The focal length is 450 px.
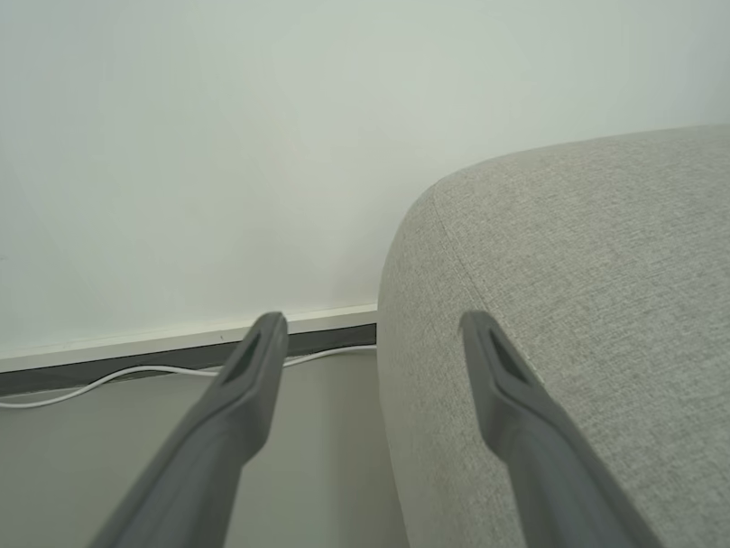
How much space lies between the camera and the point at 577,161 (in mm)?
264

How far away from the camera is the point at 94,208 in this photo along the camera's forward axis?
0.444 m

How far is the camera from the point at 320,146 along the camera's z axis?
442 mm

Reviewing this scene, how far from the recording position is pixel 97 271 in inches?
19.14

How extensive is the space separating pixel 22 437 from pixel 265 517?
1.053 ft

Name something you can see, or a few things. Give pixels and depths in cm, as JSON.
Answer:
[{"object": "grey seat", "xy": [682, 327], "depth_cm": 15.2}]

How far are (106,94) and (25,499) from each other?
41.6 centimetres

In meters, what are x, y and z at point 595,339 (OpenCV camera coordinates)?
(0.083, 0.024, 0.161)

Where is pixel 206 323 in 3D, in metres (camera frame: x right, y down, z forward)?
(-0.197, 0.062, 0.549)

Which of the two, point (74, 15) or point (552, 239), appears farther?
point (74, 15)

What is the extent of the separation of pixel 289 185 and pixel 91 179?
0.625ft

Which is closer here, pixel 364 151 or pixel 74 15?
pixel 74 15

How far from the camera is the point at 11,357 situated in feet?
1.719

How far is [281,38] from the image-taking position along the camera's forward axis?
381 mm

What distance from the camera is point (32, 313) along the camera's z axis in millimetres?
506

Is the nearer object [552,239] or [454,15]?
[552,239]

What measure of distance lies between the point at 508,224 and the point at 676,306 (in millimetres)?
88

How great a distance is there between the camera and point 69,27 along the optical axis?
352 millimetres
